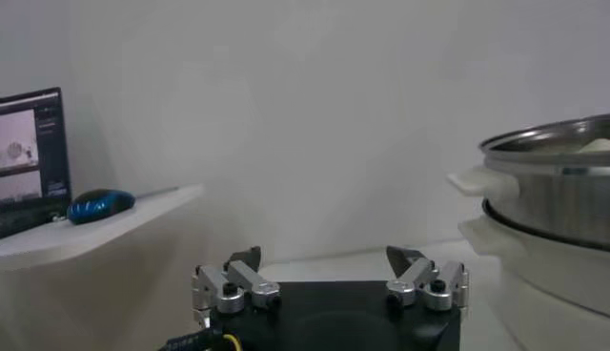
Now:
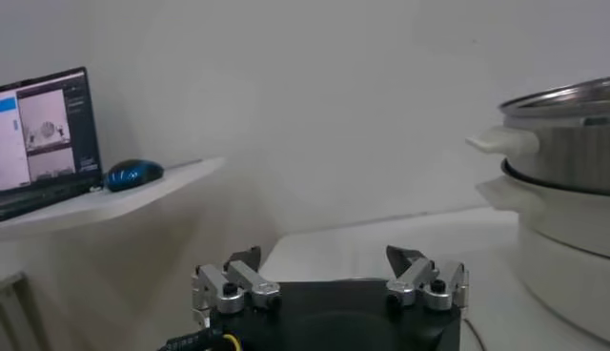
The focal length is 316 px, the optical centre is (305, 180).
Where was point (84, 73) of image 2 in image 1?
[58, 94]
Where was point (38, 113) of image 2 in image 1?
[6, 134]
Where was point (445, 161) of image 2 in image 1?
[426, 193]
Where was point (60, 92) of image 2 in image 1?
[31, 112]
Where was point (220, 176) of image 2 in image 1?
[198, 203]
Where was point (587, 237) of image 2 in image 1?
[569, 287]
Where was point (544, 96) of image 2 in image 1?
[523, 135]
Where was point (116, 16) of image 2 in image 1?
[97, 38]
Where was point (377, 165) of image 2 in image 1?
[359, 195]
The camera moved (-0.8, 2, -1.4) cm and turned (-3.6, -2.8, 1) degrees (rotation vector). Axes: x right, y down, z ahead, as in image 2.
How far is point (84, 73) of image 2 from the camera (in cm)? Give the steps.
Match in image 1: (58, 94)
Lens distortion: small
With the camera's turn undone = (58, 94) rotated by (3.6, 2.8, -1) degrees = (76, 80)
Shift in x = 76 - 84 = -8 px, too small to triangulate
Depth ≈ 70.1 cm
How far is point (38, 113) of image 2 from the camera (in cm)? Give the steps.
Match in image 1: (6, 134)
Lens distortion: small
With the camera's turn undone = (6, 134) rotated by (3.6, 2.8, -1) degrees = (30, 121)
Shift in x = 30 - 38 = -8 px, too small to triangulate
Depth ≈ 71.8 cm
